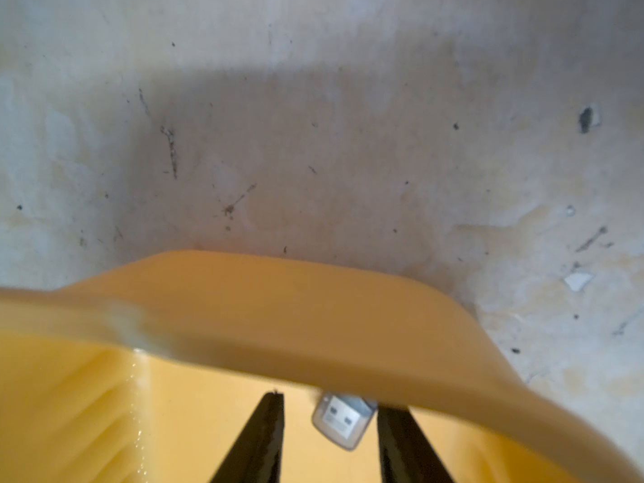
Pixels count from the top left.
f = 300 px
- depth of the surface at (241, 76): 97 millimetres.
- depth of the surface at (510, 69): 88 millimetres.
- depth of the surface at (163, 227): 114 millimetres.
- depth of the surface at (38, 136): 111 millimetres.
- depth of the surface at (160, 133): 105 millimetres.
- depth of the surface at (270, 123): 100 millimetres.
